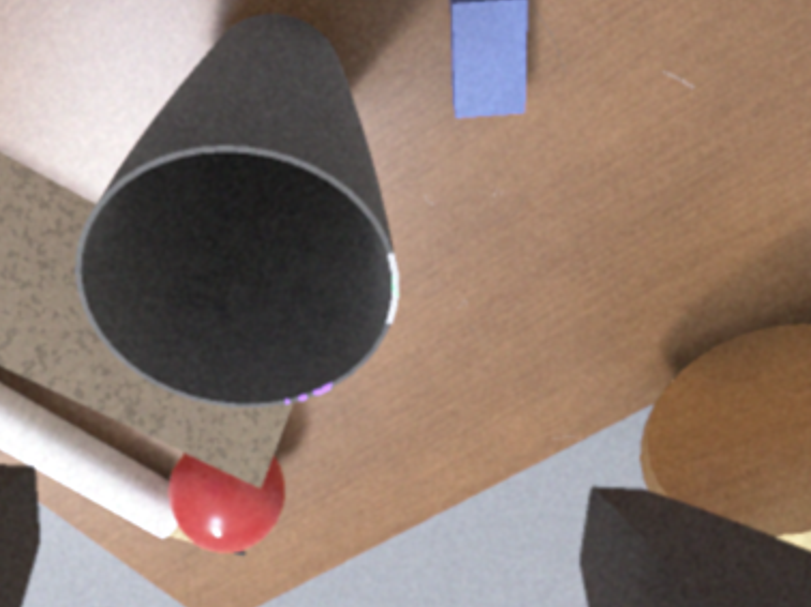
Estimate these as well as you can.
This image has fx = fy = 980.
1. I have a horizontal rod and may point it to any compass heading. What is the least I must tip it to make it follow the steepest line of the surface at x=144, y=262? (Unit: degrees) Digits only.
84
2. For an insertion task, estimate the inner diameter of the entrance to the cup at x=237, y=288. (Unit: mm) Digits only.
61
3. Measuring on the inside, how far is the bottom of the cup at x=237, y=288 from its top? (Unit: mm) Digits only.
94
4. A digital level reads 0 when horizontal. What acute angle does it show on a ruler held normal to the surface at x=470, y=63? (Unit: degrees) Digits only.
90
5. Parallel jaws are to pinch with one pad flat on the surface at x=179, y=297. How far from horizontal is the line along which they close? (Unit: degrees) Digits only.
6
